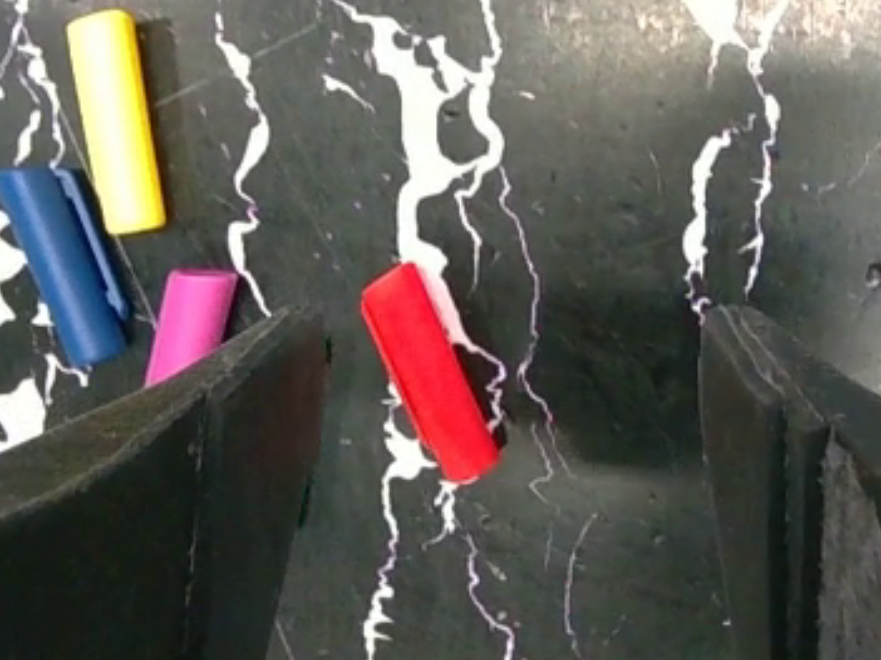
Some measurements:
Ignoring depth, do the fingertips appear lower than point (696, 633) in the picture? No.
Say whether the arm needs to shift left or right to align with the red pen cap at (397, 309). Hmm, left.
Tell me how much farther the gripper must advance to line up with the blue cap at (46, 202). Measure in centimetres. It's 4.3cm.
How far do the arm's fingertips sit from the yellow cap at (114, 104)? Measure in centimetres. Estimated at 9.3cm.
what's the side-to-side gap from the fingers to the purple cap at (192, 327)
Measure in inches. Around 2.5in left.
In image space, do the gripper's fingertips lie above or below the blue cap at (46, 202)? The gripper's fingertips appear below the blue cap at (46, 202) in the photo.
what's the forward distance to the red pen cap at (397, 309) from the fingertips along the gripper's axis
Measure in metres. 0.020m forward.
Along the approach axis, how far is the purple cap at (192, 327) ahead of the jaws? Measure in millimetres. 22mm more.
